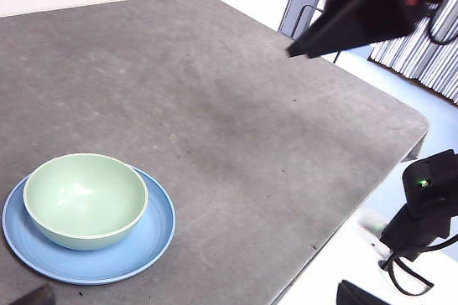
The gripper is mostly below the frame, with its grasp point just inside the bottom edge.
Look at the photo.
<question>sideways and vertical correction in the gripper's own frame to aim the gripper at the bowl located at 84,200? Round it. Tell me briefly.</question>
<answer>Shift 6 inches to the left and 4 inches down.</answer>
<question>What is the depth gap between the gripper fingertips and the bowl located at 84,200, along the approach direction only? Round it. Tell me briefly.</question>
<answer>Close to 15 inches.</answer>
